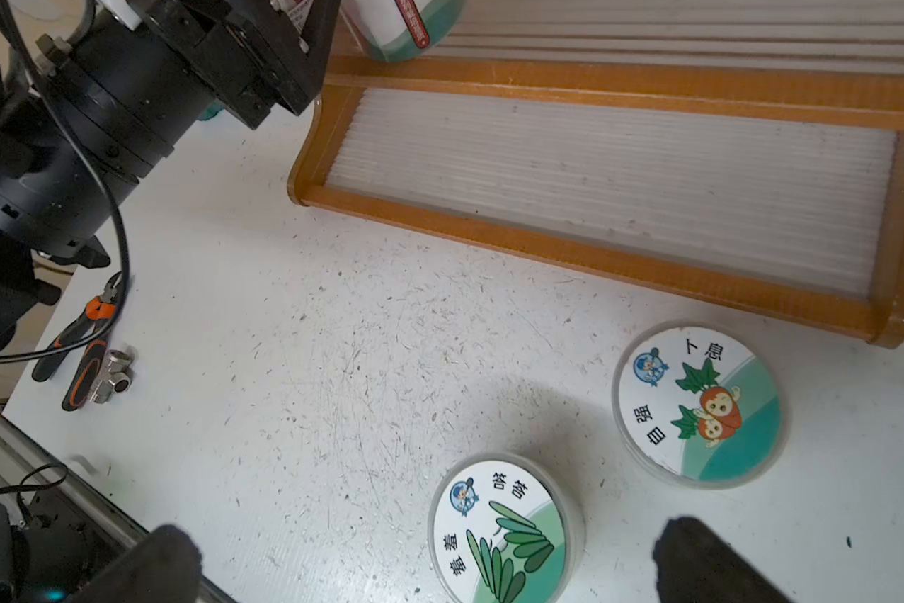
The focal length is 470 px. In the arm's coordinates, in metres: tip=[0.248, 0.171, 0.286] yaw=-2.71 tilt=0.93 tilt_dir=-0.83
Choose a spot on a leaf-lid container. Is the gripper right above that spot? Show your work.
Leaf-lid container: pixel (501, 540)
Where the gripper would land: (551, 522)
Gap right in the picture ≈ -0.028 m
Gap up in the picture ≈ -0.009 m
Picture right, in the arm's axes = (cos(yaw), sin(yaw)) = (cos(-2.71), sin(-2.71)) = (-0.908, -0.418)
Picture up, in the arm's axes = (-sin(yaw), cos(yaw)) = (0.418, -0.908)
Move = gap right · picture right + gap up · picture up = -0.028 · (-0.908, -0.418) + (-0.009) · (0.418, -0.908) = (0.022, 0.020) m
Goal = tip + move = (0.248, 0.171) + (0.022, 0.020) = (0.270, 0.191) m
Length of the move = √(0.022² + 0.020²) = 0.030 m
Lined up (within 0.02 m)? 0.030 ≥ 0.02, so no
